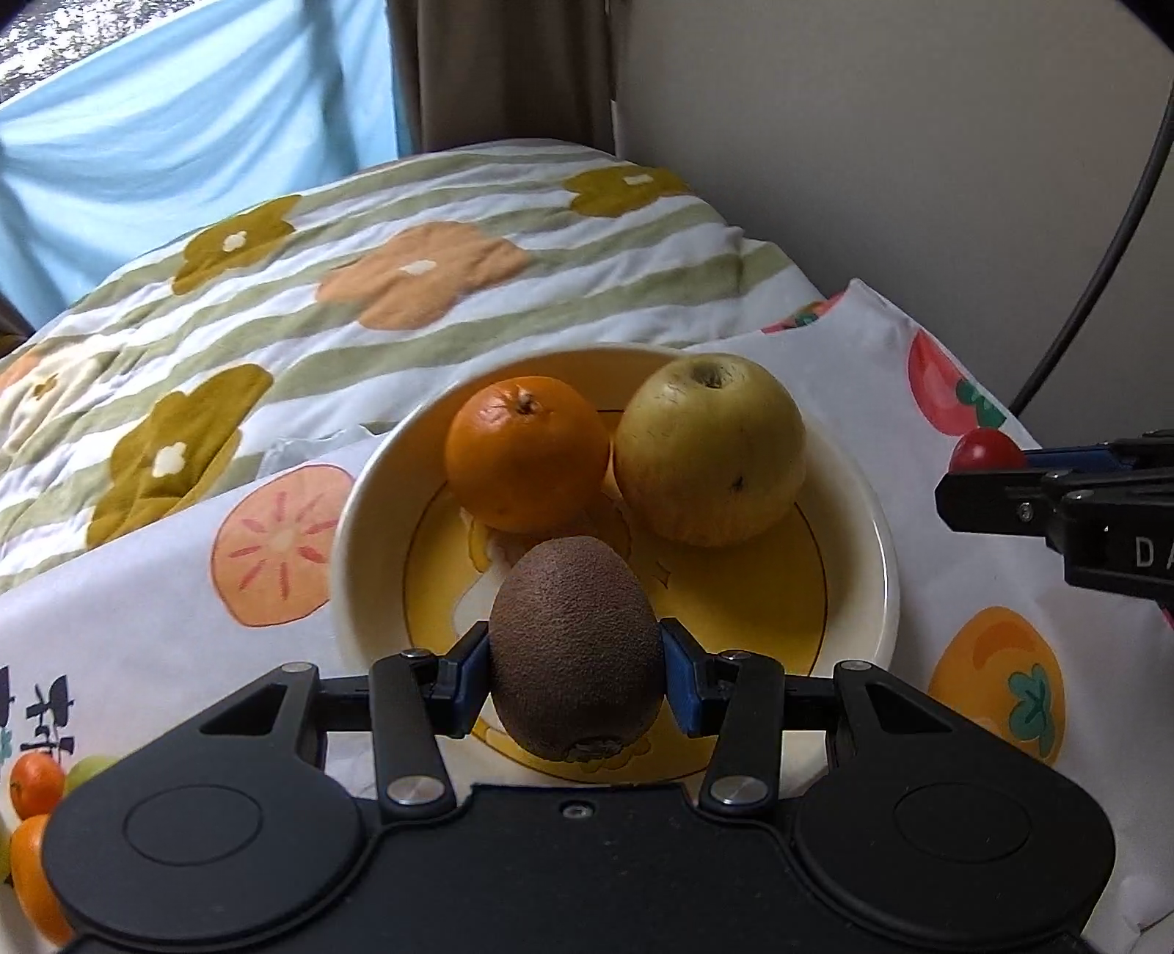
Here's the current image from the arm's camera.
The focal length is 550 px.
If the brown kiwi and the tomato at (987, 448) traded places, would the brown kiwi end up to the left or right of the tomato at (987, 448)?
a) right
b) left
a
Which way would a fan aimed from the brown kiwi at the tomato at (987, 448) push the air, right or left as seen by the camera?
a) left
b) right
b
